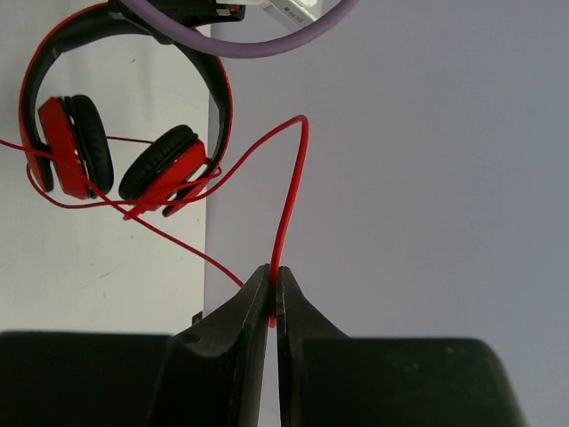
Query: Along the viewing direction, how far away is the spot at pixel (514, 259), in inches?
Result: Close to 18.8 in.
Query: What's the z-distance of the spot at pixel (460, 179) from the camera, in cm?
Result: That's 49.0 cm.
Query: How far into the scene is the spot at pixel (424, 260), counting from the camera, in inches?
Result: Approximately 21.1 in.
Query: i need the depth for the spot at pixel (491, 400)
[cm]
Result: 3.2 cm, roughly.
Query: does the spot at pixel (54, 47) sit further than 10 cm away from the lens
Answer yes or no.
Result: yes
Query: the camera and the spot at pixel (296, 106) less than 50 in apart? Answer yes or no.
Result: yes
